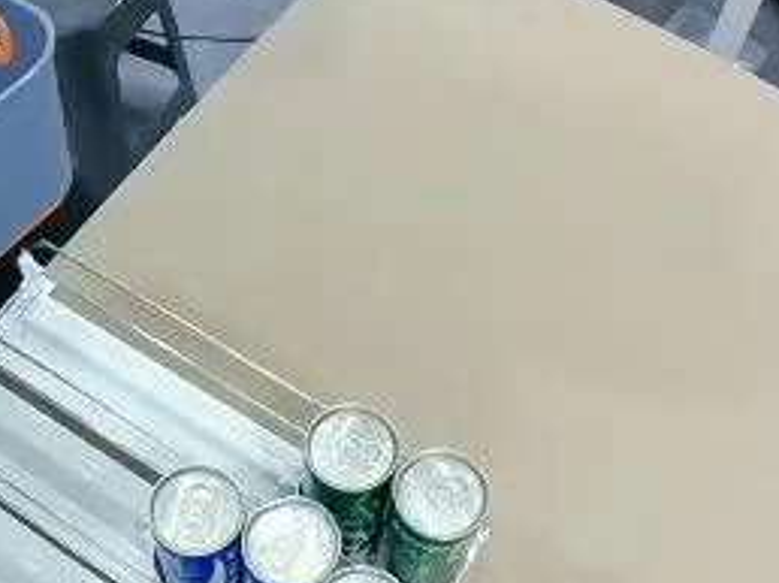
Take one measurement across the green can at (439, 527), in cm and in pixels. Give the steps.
Actual size: about 4.8 cm
Opposite edges: (389, 520), (479, 533)
Apparent size = sqrt((479 - 389)^2 + (533 - 520)^2) = 91 px
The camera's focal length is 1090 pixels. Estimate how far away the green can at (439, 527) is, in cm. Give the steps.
Distance = focal length * actual size / apparent size = 1090 * 4.8 / 91 = 57.5 cm
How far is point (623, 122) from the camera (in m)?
0.872
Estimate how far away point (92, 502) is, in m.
0.711
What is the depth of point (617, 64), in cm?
90.3
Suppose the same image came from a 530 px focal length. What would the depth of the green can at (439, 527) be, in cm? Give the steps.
Distance = focal length * actual size / apparent size = 530 * 4.8 / 91 = 28.0 cm
